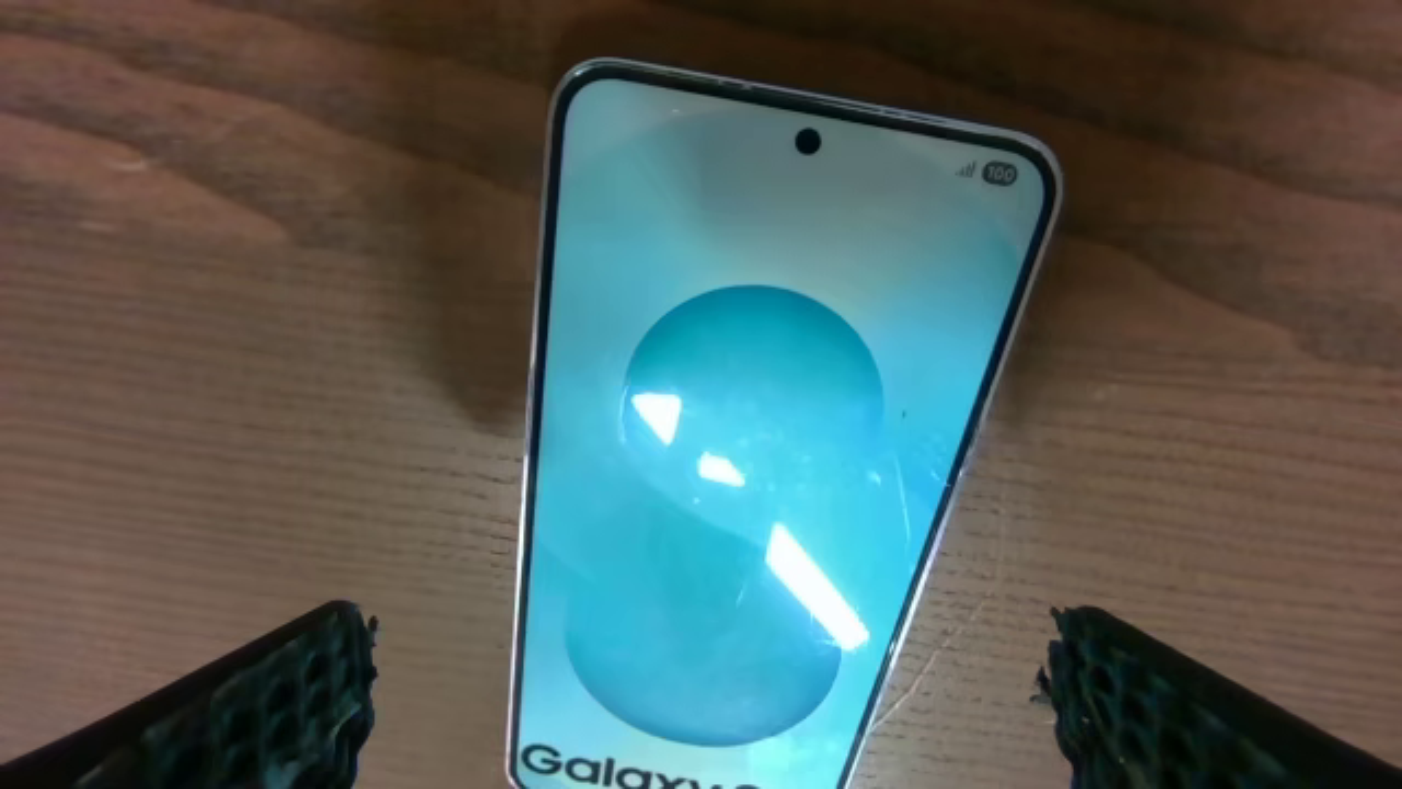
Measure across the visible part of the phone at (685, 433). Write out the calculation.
Actual size ≈ 6.9 cm
Edge pixels: (531, 421), (964, 455)
Size in pixels = √((964 − 531)² + (455 − 421)²) = 434 px
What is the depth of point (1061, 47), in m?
0.095
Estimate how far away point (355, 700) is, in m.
0.096
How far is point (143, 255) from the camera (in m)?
0.114
